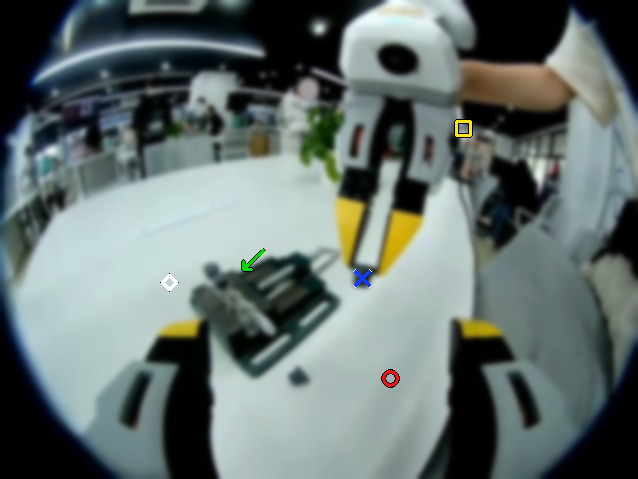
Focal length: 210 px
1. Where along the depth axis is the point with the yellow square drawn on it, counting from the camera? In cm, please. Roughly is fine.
453 cm.
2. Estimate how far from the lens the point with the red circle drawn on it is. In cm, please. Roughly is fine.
18 cm.
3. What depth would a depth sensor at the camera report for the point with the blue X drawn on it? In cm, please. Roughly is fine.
15 cm.
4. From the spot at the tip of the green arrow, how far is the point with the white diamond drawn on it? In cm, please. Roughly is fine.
13 cm.
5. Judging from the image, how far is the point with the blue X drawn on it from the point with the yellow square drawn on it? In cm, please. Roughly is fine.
653 cm.
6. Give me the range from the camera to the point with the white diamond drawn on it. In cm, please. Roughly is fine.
25 cm.
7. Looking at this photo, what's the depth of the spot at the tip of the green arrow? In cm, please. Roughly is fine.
31 cm.
